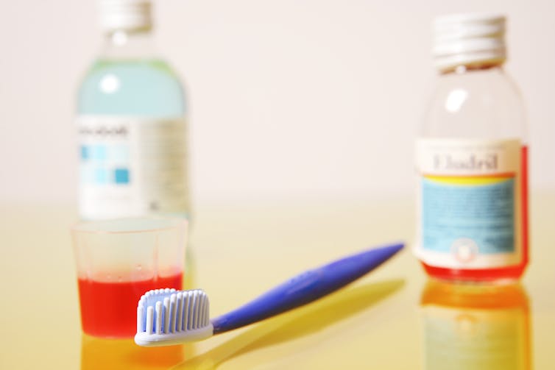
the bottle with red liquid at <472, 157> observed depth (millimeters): 506
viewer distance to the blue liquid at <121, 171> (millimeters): 616
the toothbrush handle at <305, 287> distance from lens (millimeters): 480
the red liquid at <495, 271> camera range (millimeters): 515
